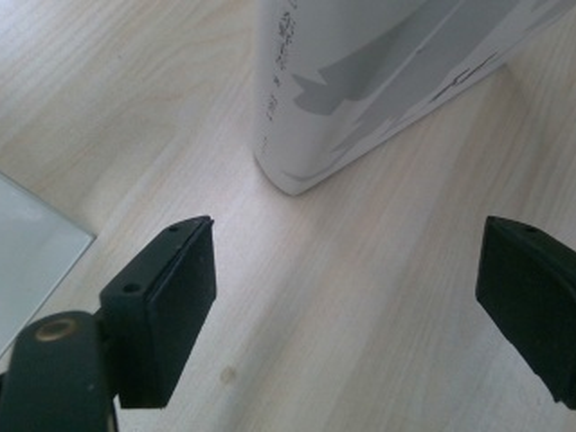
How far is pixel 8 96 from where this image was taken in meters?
0.19

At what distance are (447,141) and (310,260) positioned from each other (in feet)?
0.31

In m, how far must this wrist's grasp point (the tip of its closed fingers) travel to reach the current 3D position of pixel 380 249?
0.07

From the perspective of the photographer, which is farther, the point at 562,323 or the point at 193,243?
the point at 193,243

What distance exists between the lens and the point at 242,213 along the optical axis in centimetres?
17.6

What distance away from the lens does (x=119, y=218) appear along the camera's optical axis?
0.565 feet

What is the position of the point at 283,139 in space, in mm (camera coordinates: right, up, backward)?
(-1, 26, -132)

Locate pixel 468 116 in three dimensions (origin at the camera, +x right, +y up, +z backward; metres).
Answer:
(0.095, 0.052, -0.199)

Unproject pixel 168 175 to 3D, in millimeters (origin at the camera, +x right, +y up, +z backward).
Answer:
(-54, 18, -180)

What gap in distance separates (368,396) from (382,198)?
86mm

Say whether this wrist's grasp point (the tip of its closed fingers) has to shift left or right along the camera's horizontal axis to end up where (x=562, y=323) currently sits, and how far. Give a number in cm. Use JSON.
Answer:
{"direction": "right", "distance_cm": 2.7}

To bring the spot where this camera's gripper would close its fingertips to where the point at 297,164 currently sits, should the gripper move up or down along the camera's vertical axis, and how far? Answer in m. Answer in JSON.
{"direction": "up", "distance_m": 0.025}

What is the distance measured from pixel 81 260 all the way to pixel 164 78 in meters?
0.10

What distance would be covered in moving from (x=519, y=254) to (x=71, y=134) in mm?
188

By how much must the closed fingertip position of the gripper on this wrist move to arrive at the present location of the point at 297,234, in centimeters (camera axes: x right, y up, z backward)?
(-1.1, -0.2, -6.2)

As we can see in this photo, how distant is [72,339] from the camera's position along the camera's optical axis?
6.3 cm

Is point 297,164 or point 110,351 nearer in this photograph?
point 110,351

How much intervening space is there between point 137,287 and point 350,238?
11.8 centimetres

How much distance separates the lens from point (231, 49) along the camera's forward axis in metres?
0.20

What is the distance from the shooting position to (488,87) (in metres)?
0.21

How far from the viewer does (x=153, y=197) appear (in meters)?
0.18

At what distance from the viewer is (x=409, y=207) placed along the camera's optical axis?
0.18 m

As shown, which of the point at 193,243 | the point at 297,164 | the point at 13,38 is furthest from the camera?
the point at 13,38

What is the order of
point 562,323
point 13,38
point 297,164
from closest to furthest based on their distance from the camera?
point 562,323, point 297,164, point 13,38

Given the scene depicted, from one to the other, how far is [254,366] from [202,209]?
2.77 inches

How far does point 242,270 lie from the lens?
0.550 ft

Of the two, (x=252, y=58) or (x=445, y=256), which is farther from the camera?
(x=252, y=58)
